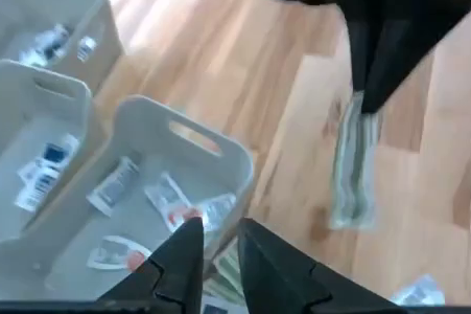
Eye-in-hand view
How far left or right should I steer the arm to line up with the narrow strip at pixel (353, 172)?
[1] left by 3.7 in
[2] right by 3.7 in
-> 2
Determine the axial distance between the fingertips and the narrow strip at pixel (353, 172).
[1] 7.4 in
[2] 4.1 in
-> 2
